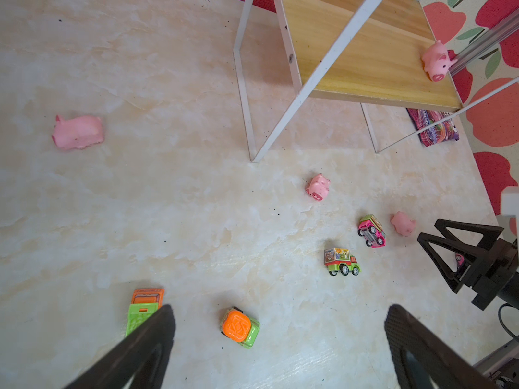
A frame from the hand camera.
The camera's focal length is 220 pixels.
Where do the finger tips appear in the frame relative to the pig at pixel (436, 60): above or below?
below
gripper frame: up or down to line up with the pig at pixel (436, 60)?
up
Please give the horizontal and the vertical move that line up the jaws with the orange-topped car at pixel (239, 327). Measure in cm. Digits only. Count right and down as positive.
(-4.5, 15.0)
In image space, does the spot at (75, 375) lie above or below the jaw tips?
below
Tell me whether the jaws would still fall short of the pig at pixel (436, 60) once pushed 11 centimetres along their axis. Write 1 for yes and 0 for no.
1
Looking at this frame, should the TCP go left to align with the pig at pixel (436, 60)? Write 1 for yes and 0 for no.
0
